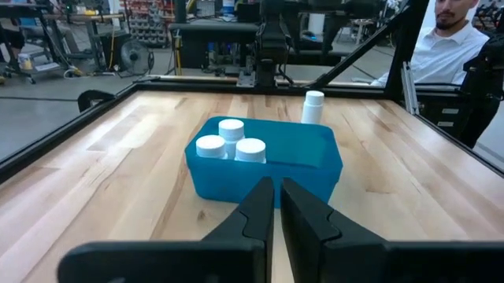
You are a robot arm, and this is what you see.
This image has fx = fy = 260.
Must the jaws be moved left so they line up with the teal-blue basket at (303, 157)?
No.

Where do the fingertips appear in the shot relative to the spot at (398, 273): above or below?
The fingertips appear above the spot at (398, 273) in the shot.

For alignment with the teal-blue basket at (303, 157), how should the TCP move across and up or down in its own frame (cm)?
Move 7.0 cm to the right and 10.9 cm down.

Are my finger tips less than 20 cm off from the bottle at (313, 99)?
No.

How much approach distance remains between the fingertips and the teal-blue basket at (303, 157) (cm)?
It's 29.4 cm.

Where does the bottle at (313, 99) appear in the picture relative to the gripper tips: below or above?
The bottle at (313, 99) appears above the gripper tips in the picture.

